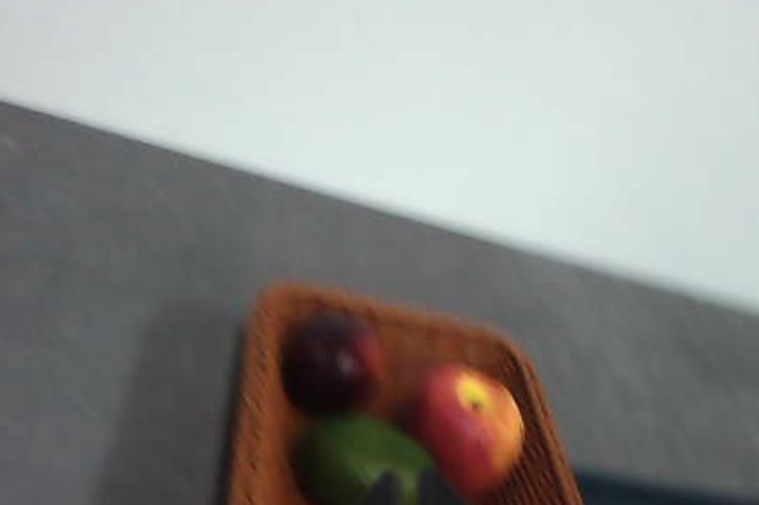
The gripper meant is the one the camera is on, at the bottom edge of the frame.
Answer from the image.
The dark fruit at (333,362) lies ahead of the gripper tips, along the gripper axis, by 34 cm.
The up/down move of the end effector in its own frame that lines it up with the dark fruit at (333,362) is 14 cm down.
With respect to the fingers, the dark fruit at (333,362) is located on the left.
